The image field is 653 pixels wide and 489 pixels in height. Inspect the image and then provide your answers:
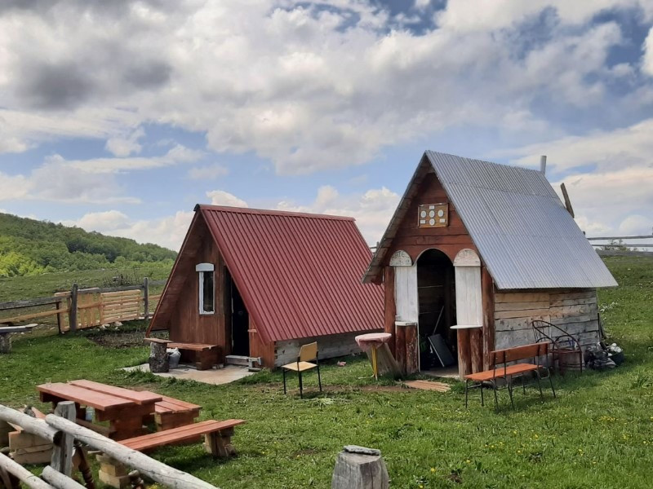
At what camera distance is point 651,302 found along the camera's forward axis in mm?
19125

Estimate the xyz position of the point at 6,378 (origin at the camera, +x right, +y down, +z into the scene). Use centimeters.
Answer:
(-746, 314, 1388)

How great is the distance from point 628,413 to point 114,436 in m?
6.96

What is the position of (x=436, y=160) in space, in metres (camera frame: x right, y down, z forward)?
(2.29, -1.75, 12.41)

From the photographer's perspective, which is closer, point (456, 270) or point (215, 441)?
point (215, 441)

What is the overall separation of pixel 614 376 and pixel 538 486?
21.0 ft

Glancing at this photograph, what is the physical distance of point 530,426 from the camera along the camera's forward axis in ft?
25.8

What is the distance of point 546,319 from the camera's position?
41.3 ft

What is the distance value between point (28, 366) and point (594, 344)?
13.9 meters

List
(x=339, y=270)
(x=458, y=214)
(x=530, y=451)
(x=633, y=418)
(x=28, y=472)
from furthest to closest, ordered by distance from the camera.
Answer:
1. (x=339, y=270)
2. (x=458, y=214)
3. (x=633, y=418)
4. (x=530, y=451)
5. (x=28, y=472)

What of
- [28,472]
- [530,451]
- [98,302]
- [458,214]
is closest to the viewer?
[28,472]

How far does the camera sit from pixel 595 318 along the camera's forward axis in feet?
46.0

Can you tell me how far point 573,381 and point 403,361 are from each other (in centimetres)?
343

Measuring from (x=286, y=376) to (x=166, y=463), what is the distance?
6573 mm

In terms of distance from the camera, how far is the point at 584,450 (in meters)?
6.71

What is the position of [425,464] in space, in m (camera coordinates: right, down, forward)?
(1.06, 2.36, 6.37)

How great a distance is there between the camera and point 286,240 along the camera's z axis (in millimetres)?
16781

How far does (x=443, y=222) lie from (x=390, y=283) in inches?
77.2

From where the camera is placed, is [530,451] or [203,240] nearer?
[530,451]

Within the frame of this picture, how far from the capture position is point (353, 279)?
1717 cm

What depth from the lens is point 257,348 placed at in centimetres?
1433

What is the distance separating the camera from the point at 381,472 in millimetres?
3400

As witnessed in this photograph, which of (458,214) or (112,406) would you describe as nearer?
(112,406)
